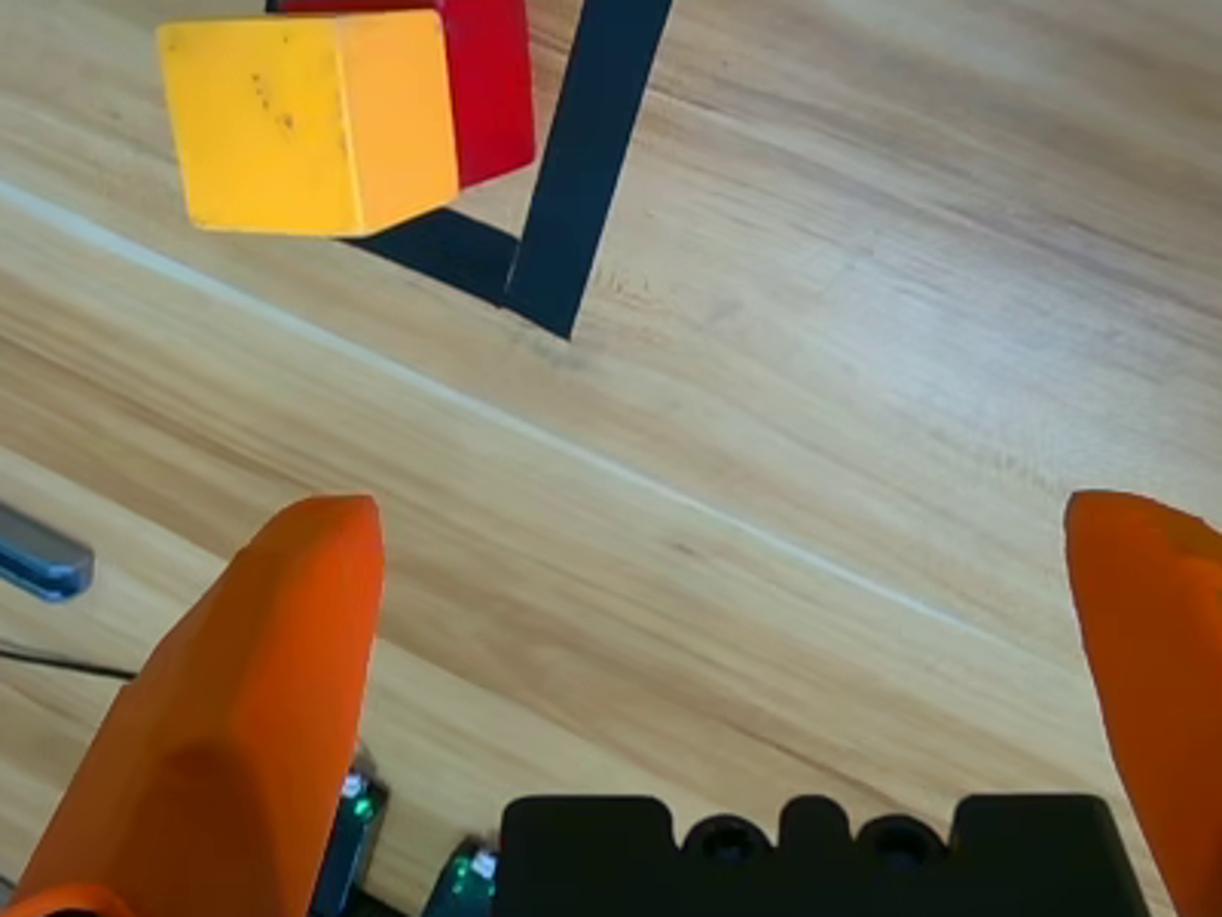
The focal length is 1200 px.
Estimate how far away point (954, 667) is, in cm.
31.2
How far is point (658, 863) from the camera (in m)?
0.078
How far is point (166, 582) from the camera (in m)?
0.393
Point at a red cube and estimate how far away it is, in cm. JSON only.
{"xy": [484, 22], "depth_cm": 26.0}
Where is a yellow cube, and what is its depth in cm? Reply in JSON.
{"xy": [316, 120], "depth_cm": 21.8}
